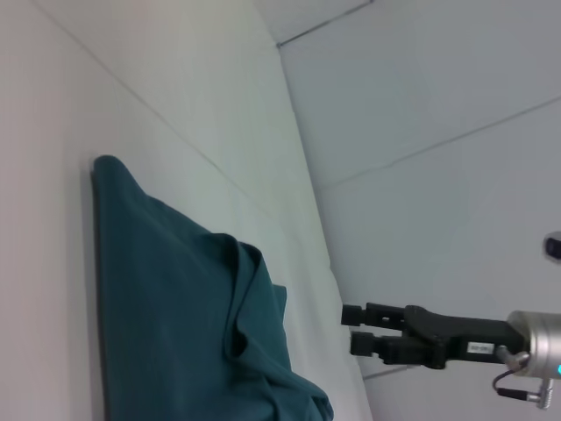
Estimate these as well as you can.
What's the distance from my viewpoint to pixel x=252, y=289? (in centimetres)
It's 45.9 centimetres away.
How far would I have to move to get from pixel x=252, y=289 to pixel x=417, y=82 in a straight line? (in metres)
Looks like 0.765 metres.
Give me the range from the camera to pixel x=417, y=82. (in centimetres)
Approximately 107.7 centimetres.
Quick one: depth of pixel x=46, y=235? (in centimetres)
Close to 32.3 centimetres.
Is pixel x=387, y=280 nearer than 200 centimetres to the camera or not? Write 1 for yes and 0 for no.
1
